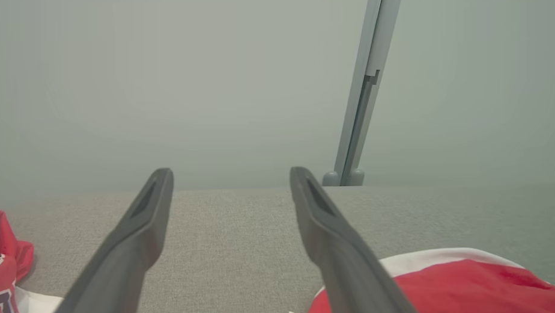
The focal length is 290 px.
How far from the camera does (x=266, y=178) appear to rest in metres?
0.762

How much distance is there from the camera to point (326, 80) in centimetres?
69.4

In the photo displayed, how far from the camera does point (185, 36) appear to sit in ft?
1.877

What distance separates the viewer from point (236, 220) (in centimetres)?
37.7

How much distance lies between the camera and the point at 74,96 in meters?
0.556

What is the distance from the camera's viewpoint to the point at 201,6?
0.558 meters

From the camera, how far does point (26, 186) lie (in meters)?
0.604

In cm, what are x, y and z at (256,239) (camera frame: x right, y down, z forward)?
(-2.5, 9.7, 34.6)

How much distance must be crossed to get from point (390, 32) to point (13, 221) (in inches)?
30.50

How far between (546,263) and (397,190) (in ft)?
0.637

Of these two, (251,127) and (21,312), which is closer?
(21,312)

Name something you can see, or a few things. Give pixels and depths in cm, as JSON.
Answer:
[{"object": "garment", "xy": [482, 310], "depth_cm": 22.6}]

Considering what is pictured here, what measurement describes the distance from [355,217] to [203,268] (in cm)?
21.6

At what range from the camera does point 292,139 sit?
73.4 cm

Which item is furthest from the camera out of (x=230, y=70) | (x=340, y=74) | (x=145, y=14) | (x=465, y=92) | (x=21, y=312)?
(x=465, y=92)

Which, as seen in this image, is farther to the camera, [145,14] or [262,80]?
[262,80]

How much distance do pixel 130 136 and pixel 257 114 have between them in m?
0.294

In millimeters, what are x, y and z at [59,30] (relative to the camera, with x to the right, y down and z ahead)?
(-413, -241, 501)
